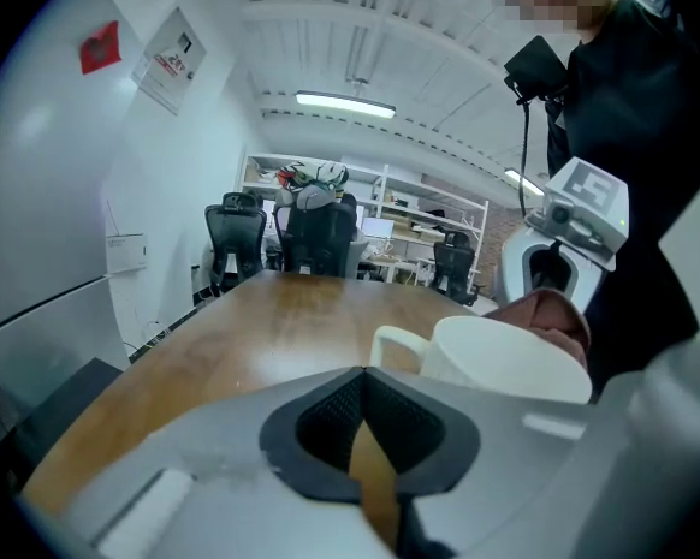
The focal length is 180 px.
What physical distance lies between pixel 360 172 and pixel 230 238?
77.31 inches

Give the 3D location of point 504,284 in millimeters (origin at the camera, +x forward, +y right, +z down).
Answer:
(124, 130, 5)

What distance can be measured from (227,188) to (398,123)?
2.655m

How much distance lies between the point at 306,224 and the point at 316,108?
8.516 ft

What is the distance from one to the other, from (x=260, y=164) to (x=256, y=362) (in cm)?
302.8

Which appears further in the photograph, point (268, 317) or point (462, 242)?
point (462, 242)

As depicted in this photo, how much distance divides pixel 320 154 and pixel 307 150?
251 mm

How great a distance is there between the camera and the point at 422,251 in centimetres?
313.3

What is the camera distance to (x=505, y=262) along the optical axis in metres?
0.131

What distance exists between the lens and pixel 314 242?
1.048m

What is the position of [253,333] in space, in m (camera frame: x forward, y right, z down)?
(0.230, -0.134, 0.075)

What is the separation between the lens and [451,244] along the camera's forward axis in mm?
1715

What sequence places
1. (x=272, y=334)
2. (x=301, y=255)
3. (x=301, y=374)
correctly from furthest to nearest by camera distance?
(x=301, y=255) > (x=272, y=334) > (x=301, y=374)

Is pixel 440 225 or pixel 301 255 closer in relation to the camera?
pixel 301 255

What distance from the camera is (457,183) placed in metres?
2.893

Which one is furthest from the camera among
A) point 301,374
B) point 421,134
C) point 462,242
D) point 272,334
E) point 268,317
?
point 421,134

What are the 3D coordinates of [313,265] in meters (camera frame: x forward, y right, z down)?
(1.049, -0.214, -0.084)

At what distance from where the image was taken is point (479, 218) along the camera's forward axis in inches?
115.24

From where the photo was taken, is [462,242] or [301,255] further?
[462,242]

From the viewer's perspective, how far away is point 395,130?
7.975ft

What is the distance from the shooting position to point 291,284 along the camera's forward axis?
0.473 m

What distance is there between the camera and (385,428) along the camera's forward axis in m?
0.085

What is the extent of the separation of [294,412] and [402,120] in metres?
3.414
